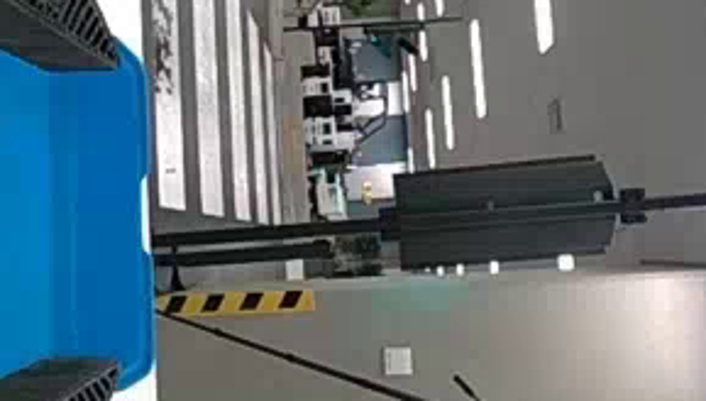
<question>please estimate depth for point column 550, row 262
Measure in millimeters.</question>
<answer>4815</answer>
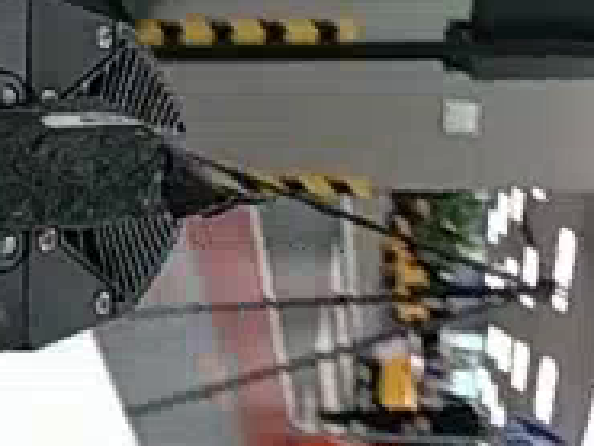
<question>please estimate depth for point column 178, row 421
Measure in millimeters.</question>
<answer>3147</answer>
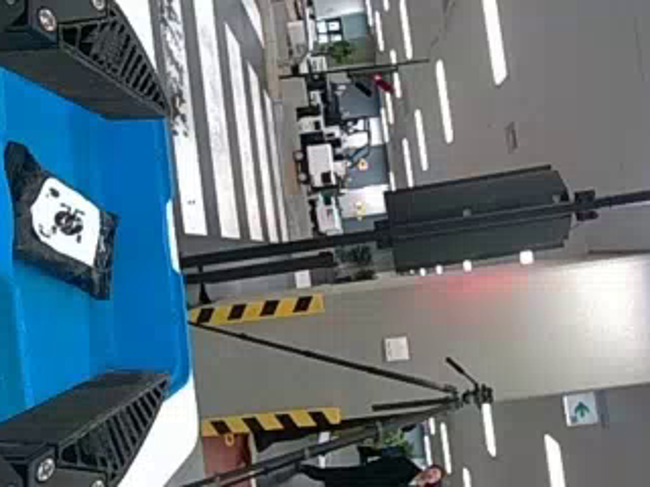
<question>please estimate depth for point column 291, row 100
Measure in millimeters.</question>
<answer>7544</answer>
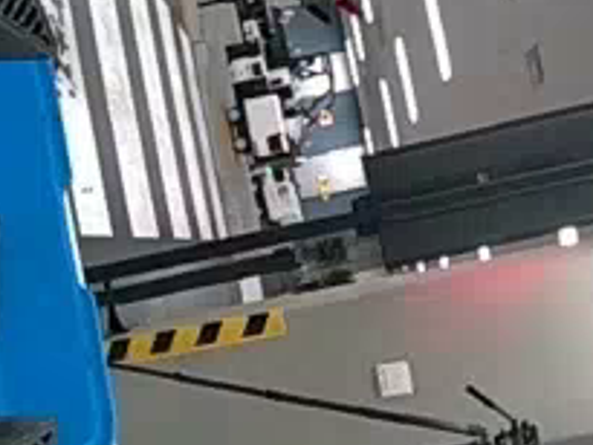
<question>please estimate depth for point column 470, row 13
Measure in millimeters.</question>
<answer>5856</answer>
